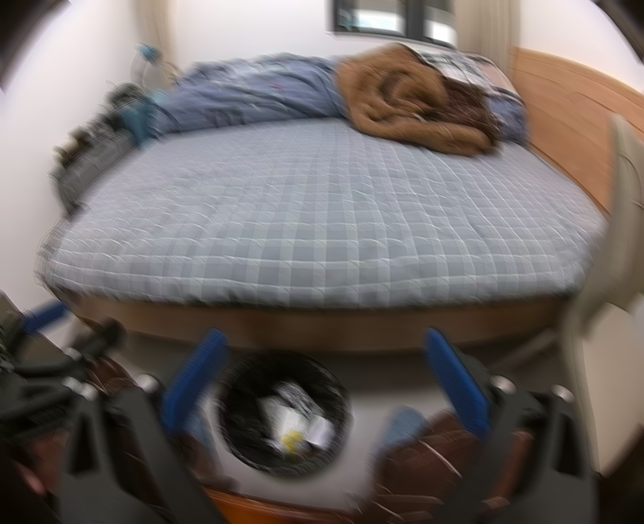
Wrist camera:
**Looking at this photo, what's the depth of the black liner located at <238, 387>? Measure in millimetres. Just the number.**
498

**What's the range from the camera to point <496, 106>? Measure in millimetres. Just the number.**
818

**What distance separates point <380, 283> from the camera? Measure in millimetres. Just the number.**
358

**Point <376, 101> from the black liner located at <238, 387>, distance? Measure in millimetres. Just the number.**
1004

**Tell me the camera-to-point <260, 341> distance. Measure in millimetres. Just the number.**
503

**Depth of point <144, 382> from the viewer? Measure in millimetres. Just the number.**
61

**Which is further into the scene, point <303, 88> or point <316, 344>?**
point <303, 88>

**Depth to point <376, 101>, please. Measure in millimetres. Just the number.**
770

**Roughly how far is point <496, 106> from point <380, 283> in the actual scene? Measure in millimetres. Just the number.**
1178

